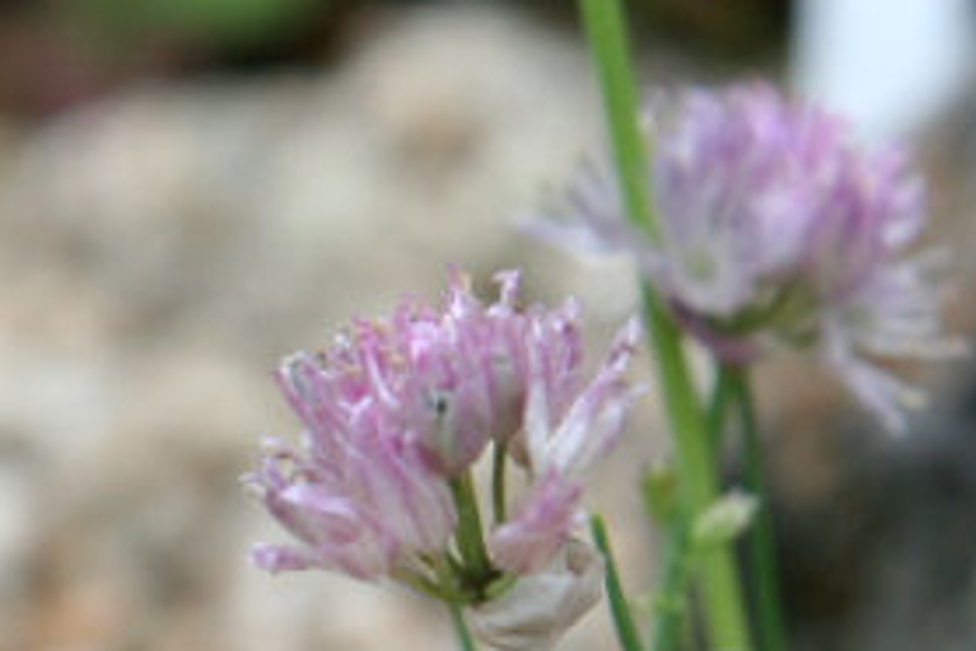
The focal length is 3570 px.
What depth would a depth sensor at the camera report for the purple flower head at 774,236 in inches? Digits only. 10.5
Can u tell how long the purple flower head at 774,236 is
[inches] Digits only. 1.2
